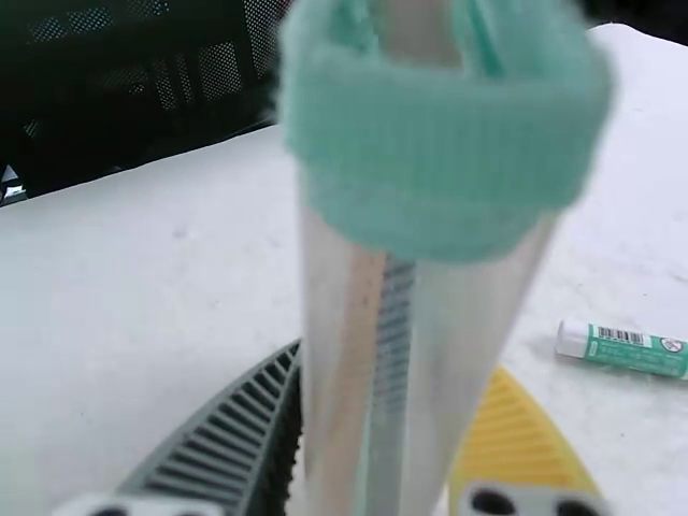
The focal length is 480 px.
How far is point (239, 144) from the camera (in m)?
0.498
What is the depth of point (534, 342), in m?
0.289
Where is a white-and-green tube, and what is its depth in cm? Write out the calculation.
Location: (621, 350)
Edge pixels: (620, 366), (626, 330)
Apparent span = √((626 − 620)² + (366 − 330)²) = 36 px
True span ≈ 2.0 cm
Depth = focal length × true span ÷ apparent span = 480 × 2.0 ÷ 36 = 26.7 cm
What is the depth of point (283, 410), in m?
0.105
